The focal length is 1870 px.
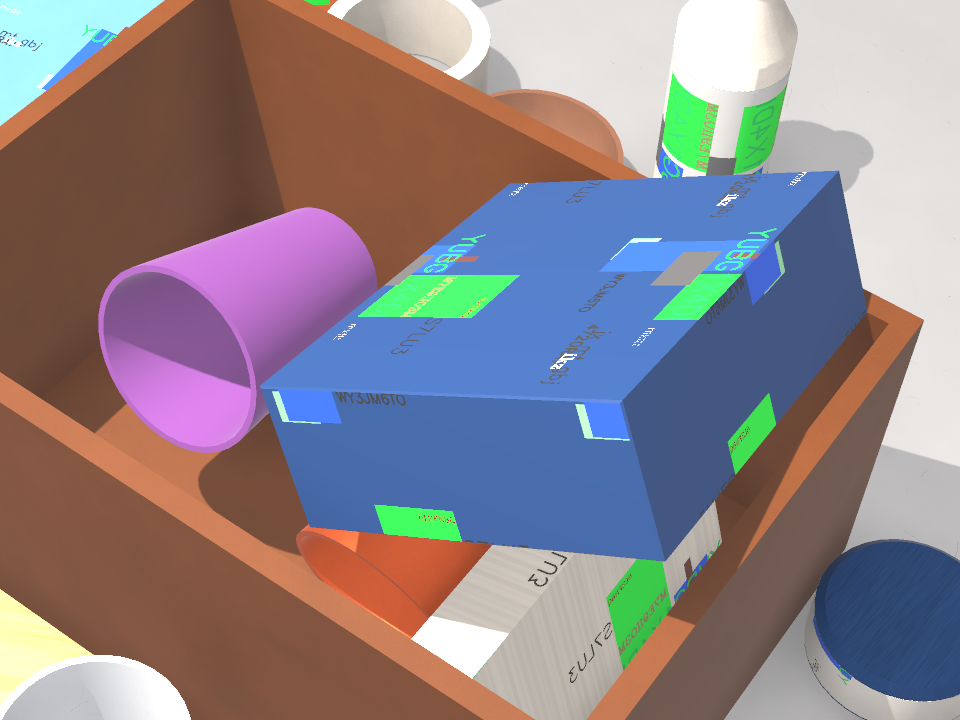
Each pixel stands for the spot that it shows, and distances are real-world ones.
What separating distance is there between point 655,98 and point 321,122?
261 millimetres

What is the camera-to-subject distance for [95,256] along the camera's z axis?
918mm

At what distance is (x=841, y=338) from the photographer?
755mm

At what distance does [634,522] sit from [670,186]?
195mm

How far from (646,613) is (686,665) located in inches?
5.63

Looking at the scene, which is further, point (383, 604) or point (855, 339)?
point (383, 604)

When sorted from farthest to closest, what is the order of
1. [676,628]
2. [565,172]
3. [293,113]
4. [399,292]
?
[293,113] → [565,172] → [399,292] → [676,628]

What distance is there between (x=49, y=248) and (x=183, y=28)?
0.122 m

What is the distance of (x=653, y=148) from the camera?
1.077m

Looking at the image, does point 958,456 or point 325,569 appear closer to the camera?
point 325,569

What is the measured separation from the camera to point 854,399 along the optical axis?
0.745m

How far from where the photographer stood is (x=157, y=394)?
84.2cm

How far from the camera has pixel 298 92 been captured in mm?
917

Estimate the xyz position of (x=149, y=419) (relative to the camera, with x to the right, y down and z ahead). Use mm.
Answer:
(-147, 27, 833)

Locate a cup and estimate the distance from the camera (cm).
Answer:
(263, 305), 79.4 cm

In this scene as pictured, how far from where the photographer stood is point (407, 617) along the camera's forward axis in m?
0.846

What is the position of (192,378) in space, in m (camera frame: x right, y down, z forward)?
(-0.132, 0.008, 0.854)

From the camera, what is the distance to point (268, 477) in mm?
914
